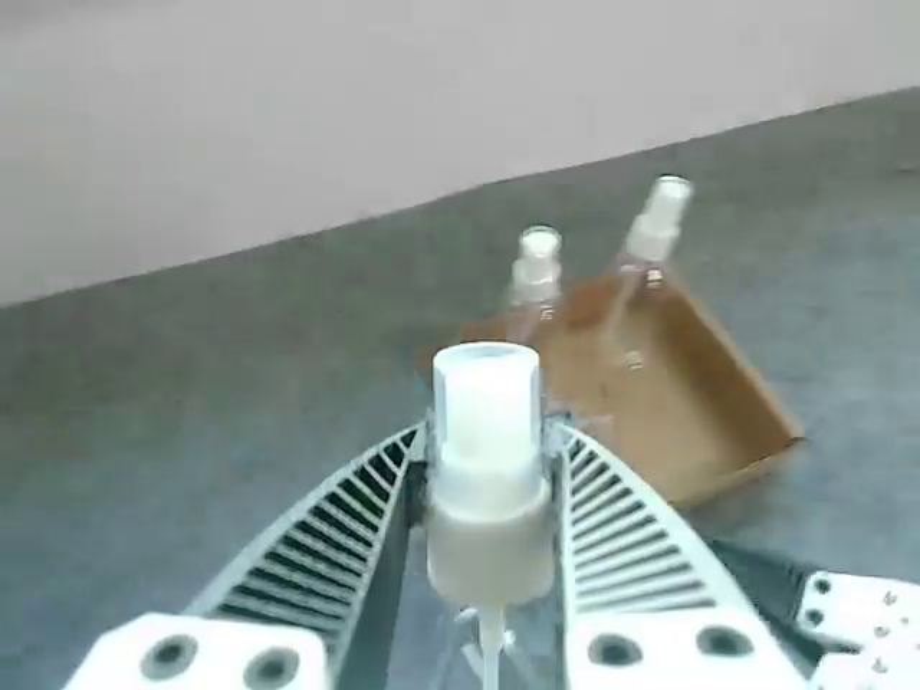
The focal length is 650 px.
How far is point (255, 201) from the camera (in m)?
0.51
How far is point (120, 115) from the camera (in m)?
0.43
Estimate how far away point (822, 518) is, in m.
0.38
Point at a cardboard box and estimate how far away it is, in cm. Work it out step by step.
Location: (692, 417)
Edges: (569, 292), (749, 481)
Apparent span = sqrt((749 - 569)^2 + (481 - 292)^2) = 261 px
Real span: about 15.9 cm
Depth = focal length * real span / apparent span = 650 * 15.9 / 261 = 39.6 cm
